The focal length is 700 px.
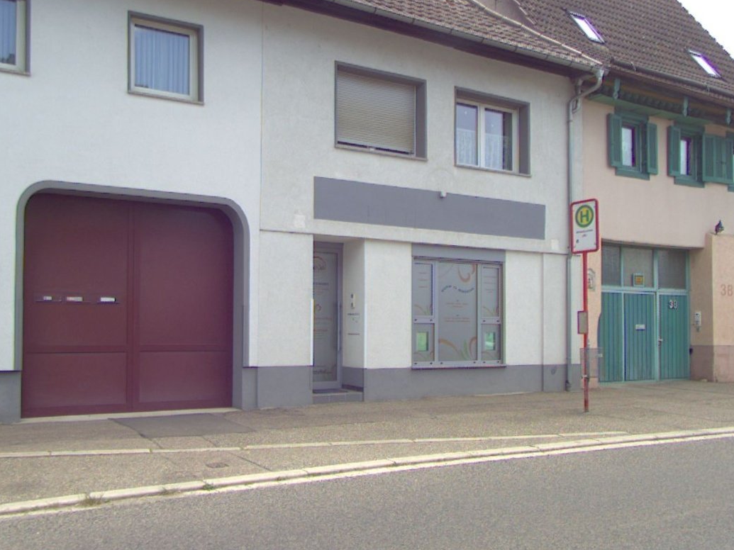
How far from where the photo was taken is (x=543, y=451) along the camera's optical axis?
7.79 metres

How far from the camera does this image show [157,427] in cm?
801

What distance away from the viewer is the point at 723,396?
12830 millimetres

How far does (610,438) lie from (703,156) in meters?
10.8

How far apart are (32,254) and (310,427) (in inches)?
170

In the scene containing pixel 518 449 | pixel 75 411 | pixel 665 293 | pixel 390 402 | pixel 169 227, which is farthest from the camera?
pixel 665 293

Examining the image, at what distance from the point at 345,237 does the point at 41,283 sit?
5066 mm

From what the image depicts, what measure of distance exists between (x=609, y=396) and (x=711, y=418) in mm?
2151

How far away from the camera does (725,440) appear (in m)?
8.75

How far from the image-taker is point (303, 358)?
10.8 meters

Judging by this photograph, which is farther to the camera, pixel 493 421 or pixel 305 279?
pixel 305 279

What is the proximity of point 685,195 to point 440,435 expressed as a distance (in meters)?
11.3

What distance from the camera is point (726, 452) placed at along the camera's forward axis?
26.6 feet

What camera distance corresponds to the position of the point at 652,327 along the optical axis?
16715mm

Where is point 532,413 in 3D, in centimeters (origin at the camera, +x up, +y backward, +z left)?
(-187, -1004, -227)

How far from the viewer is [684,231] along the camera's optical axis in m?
16.9

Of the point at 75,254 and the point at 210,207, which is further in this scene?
the point at 210,207

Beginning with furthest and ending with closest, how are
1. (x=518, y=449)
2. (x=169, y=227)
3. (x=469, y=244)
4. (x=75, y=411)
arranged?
1. (x=469, y=244)
2. (x=169, y=227)
3. (x=75, y=411)
4. (x=518, y=449)

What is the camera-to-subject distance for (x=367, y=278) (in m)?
11.7

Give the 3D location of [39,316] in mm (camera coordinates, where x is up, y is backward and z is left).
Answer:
(-524, -8895, 4398)

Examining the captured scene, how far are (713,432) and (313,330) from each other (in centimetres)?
587

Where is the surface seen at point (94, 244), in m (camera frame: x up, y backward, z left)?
(0.43, -9.36, 3.79)

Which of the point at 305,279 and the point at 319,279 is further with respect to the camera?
the point at 319,279
